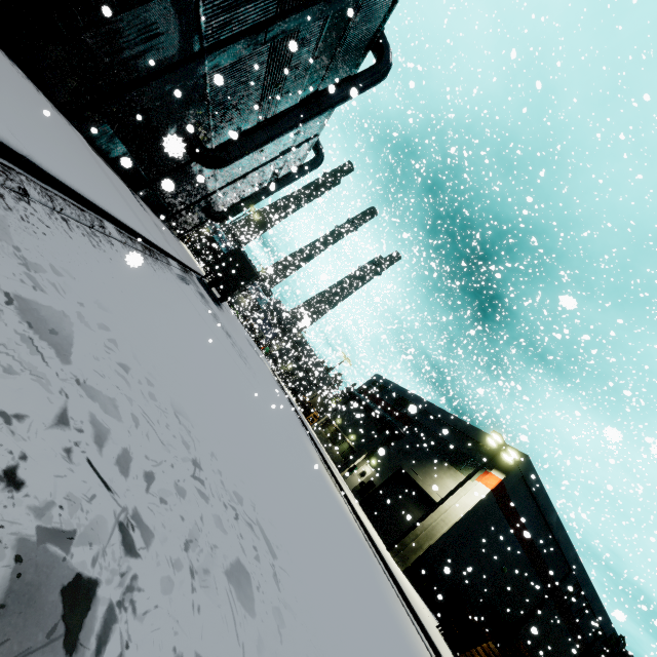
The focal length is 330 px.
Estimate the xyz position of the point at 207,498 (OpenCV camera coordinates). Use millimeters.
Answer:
(-1129, 1590, 3074)

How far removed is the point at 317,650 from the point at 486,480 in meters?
22.5

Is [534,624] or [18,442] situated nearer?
[18,442]

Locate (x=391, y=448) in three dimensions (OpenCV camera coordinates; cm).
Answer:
(572, 1084, 2977)

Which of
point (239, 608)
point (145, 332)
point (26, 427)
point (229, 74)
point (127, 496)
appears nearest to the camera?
point (26, 427)

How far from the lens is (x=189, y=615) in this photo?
6.29 ft

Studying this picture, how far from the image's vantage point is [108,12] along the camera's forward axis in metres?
4.30

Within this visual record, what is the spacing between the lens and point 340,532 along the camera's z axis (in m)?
9.38

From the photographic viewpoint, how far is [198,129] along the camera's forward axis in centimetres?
1598

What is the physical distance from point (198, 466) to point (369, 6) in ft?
64.5

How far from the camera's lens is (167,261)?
503 inches

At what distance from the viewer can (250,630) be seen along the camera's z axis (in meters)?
2.38

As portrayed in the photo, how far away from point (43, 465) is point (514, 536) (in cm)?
2851

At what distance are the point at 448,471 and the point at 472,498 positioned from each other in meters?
3.12

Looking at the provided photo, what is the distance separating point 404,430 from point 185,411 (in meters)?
29.5

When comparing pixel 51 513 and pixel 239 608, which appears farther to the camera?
pixel 239 608

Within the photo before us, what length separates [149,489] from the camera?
7.68 feet

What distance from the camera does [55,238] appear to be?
3762mm

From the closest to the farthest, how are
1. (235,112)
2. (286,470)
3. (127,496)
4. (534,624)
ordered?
(127,496) < (286,470) < (235,112) < (534,624)

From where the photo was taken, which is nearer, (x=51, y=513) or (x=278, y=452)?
(x=51, y=513)

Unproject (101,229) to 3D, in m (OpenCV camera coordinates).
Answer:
(-4.05, -1.76, 5.85)

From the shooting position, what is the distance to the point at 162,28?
945 cm

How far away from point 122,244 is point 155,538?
6.90 meters
